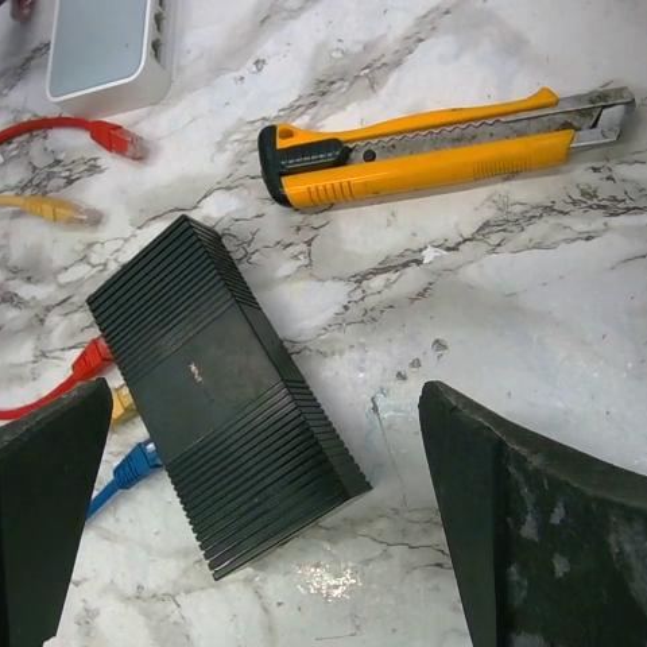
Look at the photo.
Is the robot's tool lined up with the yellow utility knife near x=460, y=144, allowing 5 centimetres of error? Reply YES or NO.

NO

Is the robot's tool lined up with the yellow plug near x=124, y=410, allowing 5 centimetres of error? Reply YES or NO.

NO

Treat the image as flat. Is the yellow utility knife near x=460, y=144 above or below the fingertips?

above

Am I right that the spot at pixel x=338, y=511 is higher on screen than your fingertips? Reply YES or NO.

NO

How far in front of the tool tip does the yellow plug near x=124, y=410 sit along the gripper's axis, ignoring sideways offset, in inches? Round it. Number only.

2

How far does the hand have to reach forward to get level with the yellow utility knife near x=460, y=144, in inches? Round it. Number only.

4

